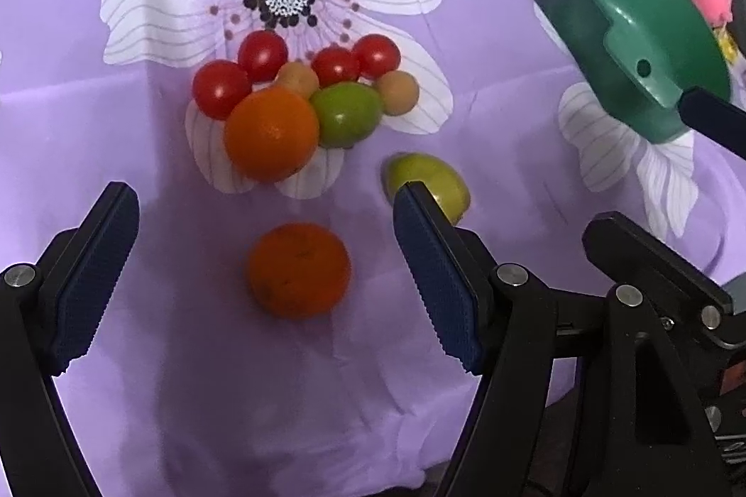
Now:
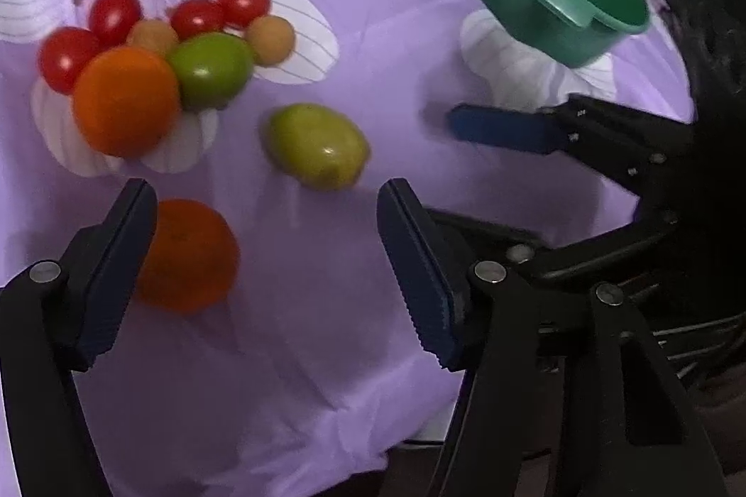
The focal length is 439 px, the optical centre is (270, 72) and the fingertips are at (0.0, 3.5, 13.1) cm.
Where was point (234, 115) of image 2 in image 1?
[359, 155]
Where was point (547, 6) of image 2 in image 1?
[638, 87]
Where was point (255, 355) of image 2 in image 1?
[346, 361]
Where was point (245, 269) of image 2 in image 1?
[353, 288]
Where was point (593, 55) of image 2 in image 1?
[676, 131]
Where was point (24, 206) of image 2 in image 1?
[169, 214]
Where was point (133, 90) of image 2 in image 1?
[281, 126]
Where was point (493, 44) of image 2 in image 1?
[587, 116]
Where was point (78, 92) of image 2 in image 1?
[231, 121]
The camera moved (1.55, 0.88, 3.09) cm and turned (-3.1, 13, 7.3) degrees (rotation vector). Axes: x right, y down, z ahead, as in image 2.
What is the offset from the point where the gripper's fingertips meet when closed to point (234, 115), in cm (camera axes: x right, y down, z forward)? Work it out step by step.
Same point in image 1: (359, 155)
Lens distortion: too large to triangulate
Depth by eye ≈ 20.5 cm
Right of the camera = (x − centre x) × depth ÷ focal length = (234 − 270) × 20.5 ÷ 439 = -1.7 cm
Down from the camera = (y − centre y) × depth ÷ focal length = (115 − 72) × 20.5 ÷ 439 = 2.0 cm
Offset = (right, down, depth) − fingertips = (-1.7, 2.0, 20.5) − (0.0, 3.5, 13.1) = (-1.7, -1.5, 7.4) cm
Is that point where the fingertips would close? no
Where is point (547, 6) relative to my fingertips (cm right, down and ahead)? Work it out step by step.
Same point in image 1: (638, 87)
Lens distortion: too large to triangulate
Depth by eye ≈ 21.4 cm
Right of the camera ≈ 15.9 cm
Down from the camera ≈ -3.8 cm
Offset = (right, down, depth) − fingertips = (15.9, -3.8, 21.4) − (0.0, 3.5, 13.1) = (15.9, -7.3, 8.3) cm
Is that point where the fingertips would close? no
